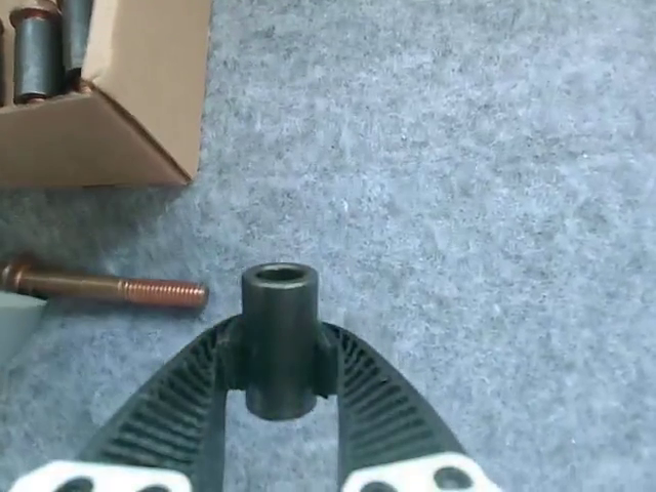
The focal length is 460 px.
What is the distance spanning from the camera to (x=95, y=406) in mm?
159

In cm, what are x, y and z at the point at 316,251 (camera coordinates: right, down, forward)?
(-0.2, 0.4, 16.5)

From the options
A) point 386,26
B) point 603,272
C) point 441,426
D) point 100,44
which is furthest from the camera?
point 386,26

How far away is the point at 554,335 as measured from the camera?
153mm

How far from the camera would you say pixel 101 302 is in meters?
0.17

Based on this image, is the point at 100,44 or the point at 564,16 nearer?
the point at 100,44

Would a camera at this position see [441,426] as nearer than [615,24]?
Yes

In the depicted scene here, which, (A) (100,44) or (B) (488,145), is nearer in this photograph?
(A) (100,44)

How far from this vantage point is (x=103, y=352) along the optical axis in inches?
6.44

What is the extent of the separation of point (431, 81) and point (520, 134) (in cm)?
3.8

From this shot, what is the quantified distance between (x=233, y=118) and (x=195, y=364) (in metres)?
0.11

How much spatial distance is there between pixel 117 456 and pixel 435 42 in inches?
6.70

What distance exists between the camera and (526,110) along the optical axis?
0.17m

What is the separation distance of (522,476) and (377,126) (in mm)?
126

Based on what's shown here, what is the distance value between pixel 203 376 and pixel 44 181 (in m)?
0.12

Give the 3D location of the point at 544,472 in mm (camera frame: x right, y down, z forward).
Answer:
(68, 72, 145)

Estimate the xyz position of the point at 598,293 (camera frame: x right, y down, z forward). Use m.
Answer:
(0.091, 0.018, 0.155)

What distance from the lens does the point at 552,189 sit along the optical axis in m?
0.16

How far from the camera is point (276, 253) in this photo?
0.17 m

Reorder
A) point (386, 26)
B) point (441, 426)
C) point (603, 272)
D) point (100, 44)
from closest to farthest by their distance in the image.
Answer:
point (441, 426) < point (100, 44) < point (603, 272) < point (386, 26)

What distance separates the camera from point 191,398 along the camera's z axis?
93 millimetres

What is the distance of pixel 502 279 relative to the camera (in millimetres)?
158

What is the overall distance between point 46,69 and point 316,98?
0.325 feet
